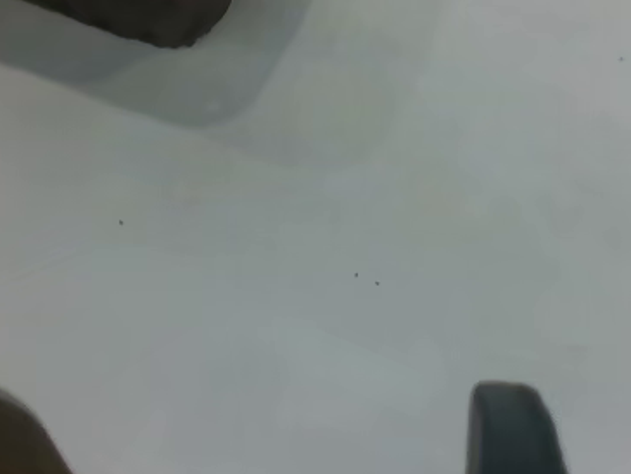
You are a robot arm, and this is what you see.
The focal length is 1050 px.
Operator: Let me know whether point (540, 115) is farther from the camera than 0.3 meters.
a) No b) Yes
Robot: b)
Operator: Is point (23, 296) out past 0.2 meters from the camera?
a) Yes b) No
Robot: a)
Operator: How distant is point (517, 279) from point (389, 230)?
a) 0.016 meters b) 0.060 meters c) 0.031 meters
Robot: b)
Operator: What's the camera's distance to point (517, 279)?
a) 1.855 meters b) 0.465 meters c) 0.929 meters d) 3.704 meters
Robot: b)
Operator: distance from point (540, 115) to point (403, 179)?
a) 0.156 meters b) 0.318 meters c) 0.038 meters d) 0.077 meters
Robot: d)
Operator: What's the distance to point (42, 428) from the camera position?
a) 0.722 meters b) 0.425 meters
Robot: b)
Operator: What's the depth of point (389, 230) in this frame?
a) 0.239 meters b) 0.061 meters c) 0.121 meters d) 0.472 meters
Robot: d)
